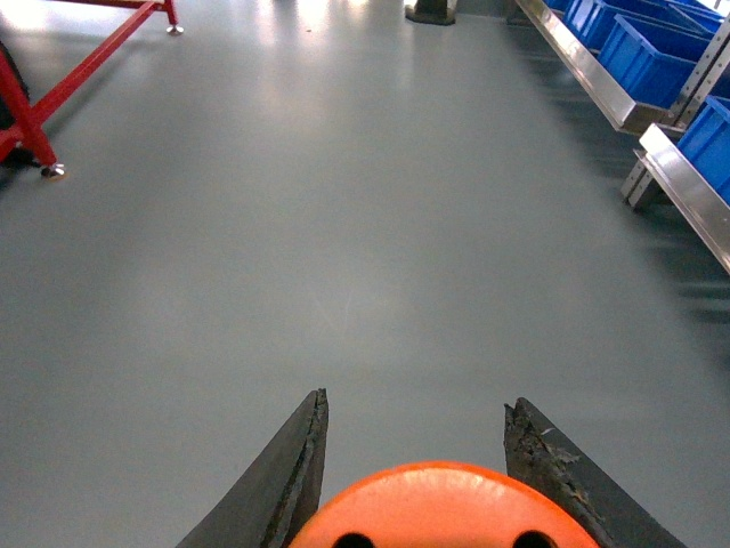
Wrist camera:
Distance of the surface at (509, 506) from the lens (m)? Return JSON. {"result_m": 0.06}
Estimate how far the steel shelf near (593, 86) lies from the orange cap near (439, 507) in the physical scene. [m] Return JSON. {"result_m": 2.10}
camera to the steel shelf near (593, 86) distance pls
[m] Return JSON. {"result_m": 1.79}
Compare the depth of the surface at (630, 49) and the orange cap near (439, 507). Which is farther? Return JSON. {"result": "surface at (630, 49)"}
